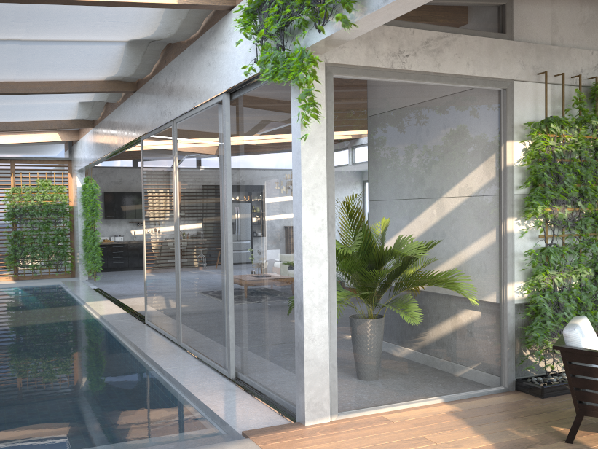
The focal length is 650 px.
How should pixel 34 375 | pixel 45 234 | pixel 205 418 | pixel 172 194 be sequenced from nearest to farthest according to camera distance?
1. pixel 205 418
2. pixel 34 375
3. pixel 172 194
4. pixel 45 234

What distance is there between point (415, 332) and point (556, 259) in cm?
136

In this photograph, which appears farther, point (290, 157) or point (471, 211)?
point (471, 211)

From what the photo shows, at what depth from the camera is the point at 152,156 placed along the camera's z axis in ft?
28.8

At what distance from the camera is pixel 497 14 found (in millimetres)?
5535

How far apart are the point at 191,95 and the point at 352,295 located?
3252 mm

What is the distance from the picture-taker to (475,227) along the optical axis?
545 cm

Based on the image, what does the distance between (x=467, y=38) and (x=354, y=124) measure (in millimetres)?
1261

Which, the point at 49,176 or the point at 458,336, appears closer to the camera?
the point at 458,336

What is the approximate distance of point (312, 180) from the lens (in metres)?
4.71

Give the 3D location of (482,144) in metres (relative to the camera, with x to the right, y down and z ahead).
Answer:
(1.53, -0.67, 5.47)

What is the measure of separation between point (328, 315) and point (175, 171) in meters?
3.62

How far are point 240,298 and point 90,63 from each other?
3.98 m

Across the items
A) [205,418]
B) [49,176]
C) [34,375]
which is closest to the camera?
[205,418]

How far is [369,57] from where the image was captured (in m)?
4.92

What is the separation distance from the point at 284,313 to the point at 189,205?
8.28 ft

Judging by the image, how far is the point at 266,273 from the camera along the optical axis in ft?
18.1

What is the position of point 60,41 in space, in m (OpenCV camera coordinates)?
(-2.73, -2.09, 7.33)

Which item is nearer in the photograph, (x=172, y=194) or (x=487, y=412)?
(x=487, y=412)

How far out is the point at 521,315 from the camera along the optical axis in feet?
18.9

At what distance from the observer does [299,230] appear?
4715mm

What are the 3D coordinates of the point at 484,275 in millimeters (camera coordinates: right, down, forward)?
(1563, 434, 5500)

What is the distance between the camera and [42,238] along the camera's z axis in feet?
53.4
